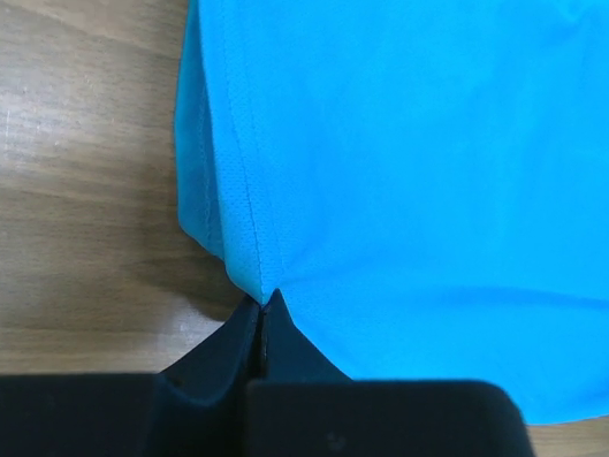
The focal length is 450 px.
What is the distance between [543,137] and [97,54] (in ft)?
0.743

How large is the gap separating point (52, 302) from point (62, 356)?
0.067 feet

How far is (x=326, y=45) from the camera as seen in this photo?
0.615 ft

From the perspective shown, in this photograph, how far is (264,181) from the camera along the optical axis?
17.1 centimetres

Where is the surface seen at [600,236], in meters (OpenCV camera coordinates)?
(0.182, 0.005, 0.284)

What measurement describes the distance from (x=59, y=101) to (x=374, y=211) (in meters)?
0.131

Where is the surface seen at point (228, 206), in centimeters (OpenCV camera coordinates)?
(-2.4, -0.7, 14.2)

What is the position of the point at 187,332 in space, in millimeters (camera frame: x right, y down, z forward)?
(-47, 41, 176)

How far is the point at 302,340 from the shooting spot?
0.322 feet

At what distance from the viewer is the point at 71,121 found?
14.9 centimetres

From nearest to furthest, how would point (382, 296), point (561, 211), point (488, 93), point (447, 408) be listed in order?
point (447, 408)
point (382, 296)
point (488, 93)
point (561, 211)

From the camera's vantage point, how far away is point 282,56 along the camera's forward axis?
0.177 metres

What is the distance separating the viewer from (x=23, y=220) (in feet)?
0.477

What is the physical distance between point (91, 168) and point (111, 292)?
45 mm

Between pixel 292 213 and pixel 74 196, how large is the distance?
0.080 metres

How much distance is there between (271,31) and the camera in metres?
0.174

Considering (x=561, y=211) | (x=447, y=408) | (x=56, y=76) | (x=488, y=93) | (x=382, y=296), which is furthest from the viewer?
(x=561, y=211)

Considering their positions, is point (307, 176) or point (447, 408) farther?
point (307, 176)

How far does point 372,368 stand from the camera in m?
0.205

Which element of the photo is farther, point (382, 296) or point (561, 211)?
point (561, 211)

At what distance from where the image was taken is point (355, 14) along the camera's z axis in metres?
0.193

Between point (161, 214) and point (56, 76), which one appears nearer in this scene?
point (56, 76)

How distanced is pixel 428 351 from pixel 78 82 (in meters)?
0.189
